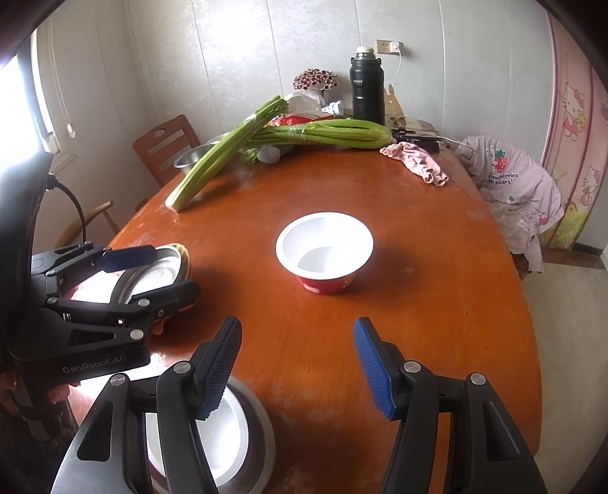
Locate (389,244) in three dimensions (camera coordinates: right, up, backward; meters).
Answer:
(0.128, 0.022, -0.319)

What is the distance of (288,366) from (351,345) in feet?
0.223

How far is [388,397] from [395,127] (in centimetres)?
82.2

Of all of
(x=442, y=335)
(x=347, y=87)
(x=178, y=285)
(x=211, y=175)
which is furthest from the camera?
(x=347, y=87)

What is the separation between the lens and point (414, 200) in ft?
1.269

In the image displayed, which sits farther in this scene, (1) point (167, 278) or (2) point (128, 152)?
(2) point (128, 152)

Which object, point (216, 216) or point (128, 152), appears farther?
point (128, 152)

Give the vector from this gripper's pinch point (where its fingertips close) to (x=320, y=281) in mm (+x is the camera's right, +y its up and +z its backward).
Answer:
(20, 14, -117)

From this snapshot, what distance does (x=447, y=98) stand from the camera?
2.450ft

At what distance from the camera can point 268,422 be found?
148mm

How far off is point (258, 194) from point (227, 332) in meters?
0.399

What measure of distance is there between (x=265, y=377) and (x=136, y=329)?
15.9cm

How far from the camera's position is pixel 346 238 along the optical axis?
29.6 cm

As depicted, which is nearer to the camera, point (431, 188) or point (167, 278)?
point (167, 278)

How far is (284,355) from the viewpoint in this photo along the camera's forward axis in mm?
231

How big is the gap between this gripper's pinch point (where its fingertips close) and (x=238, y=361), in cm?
14.2

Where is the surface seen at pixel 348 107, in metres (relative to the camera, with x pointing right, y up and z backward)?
(0.229, 0.714, -0.915)

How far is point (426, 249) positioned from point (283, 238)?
0.205 meters

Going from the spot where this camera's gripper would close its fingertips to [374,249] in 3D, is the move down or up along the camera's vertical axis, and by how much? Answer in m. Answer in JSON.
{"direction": "up", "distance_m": 0.052}

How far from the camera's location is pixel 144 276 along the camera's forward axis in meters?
0.305

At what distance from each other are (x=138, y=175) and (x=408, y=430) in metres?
1.533

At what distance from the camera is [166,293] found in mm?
128

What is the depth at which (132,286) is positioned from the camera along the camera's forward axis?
11.56 inches

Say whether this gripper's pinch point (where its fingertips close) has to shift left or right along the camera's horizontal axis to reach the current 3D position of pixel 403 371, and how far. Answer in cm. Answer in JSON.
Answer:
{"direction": "right", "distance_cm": 3.7}

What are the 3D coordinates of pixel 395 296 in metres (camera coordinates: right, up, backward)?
(0.114, -0.043, -0.261)

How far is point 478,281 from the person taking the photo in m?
0.250

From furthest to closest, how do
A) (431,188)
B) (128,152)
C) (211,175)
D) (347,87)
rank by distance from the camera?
(128,152) → (347,87) → (211,175) → (431,188)
